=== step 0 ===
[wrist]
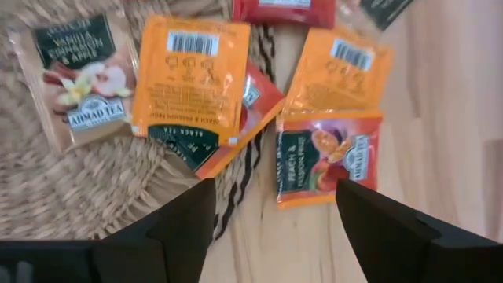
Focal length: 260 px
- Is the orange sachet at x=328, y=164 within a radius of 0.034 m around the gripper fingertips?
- no
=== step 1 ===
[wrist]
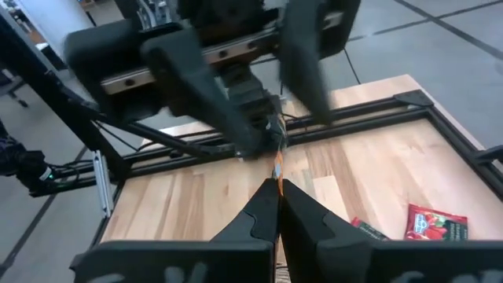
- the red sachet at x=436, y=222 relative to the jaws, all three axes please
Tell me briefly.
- 0.272 m to the right, 0.194 m down and 0.225 m forward in the hand's frame.
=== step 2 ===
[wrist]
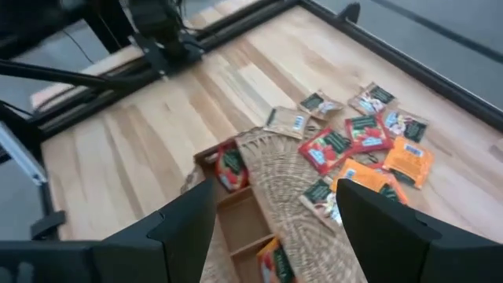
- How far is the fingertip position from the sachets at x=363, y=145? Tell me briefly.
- The sachets at x=363, y=145 is 0.382 m away.
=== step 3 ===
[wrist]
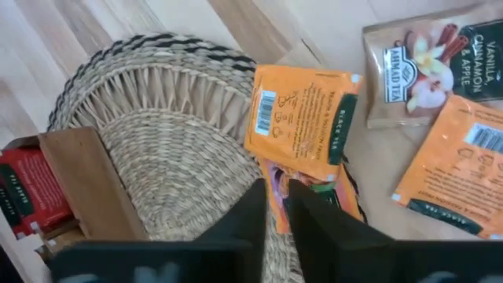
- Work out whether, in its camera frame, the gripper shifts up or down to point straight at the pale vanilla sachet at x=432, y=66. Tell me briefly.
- That's a move up.
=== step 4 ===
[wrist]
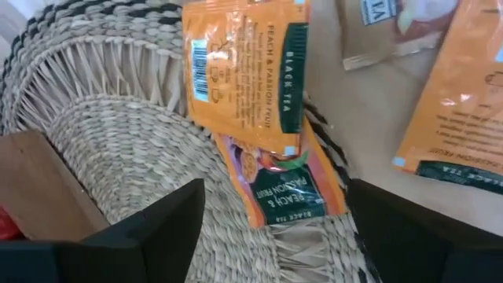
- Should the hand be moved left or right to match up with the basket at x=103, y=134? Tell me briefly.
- Going by the photo, left.
